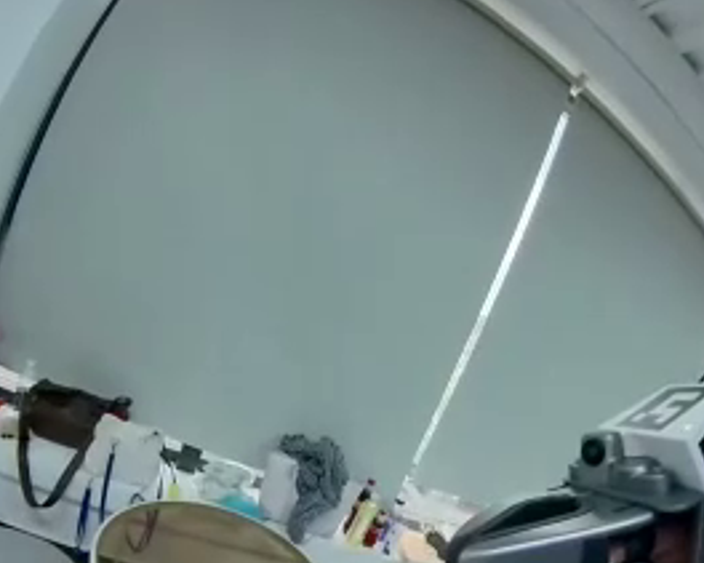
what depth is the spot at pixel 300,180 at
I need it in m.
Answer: Approximately 1.48 m.
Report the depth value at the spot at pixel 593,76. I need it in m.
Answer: Approximately 1.78 m.
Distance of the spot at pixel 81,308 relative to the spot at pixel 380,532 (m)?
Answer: Approximately 1.38 m.
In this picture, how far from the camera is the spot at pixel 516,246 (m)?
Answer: Approximately 1.67 m.
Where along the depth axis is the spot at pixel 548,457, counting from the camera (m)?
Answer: Approximately 1.68 m.
